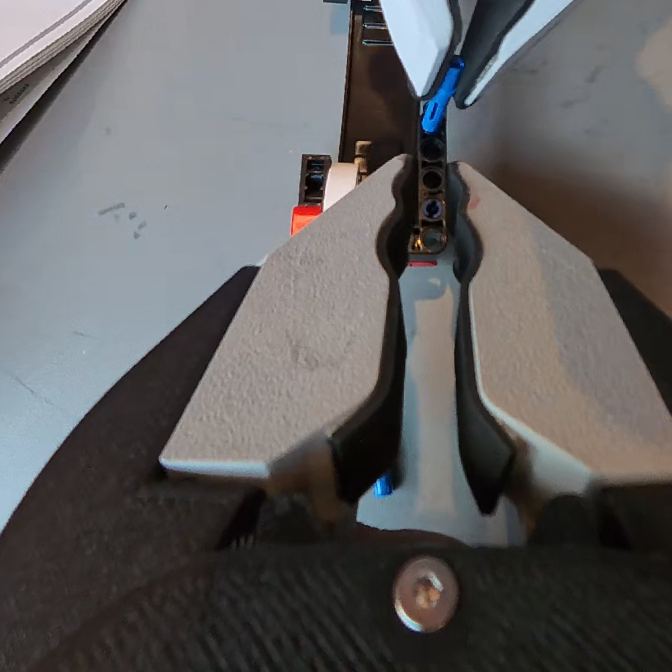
Along the camera's viewing axis, the spot at (471, 518) is 148mm out.
In this image, the depth of the spot at (25, 215) is roughly 193mm.
In camera coordinates, the spot at (493, 551) has a depth of 57mm.
